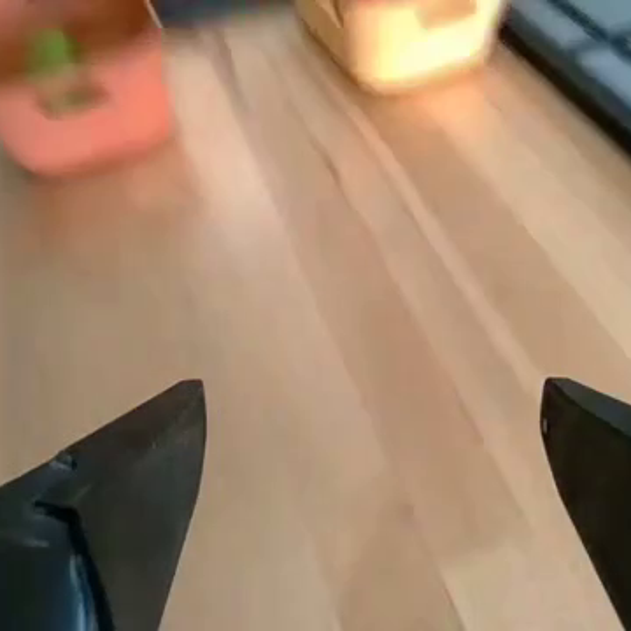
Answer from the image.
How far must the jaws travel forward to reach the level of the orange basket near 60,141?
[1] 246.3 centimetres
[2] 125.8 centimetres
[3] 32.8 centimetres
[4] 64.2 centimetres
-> [3] 32.8 centimetres
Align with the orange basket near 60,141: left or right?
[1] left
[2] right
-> [1] left
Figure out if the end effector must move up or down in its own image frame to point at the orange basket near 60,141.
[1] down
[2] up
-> [2] up
